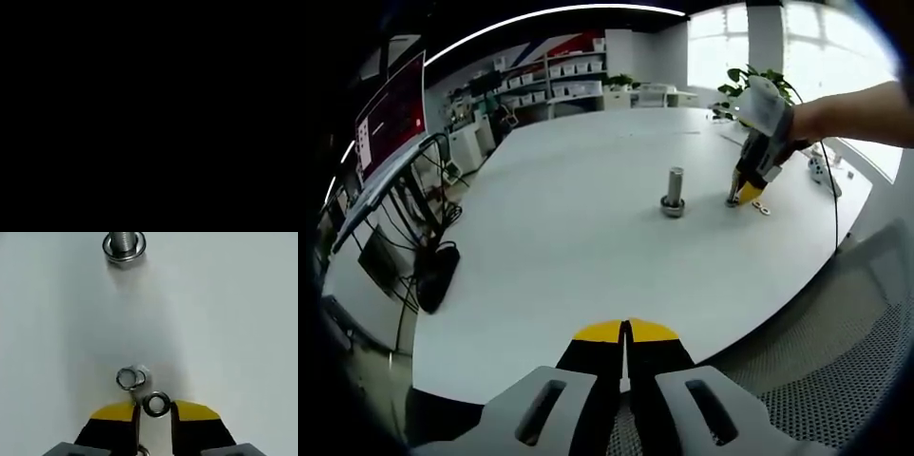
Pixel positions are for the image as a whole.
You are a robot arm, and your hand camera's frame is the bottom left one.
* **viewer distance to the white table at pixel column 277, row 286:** 14.4 cm.
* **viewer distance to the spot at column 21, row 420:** 12.4 cm.
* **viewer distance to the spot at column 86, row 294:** 14.4 cm.
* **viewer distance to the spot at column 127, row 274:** 14.7 cm.
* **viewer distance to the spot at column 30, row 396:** 12.8 cm.
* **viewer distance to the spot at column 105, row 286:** 14.5 cm.
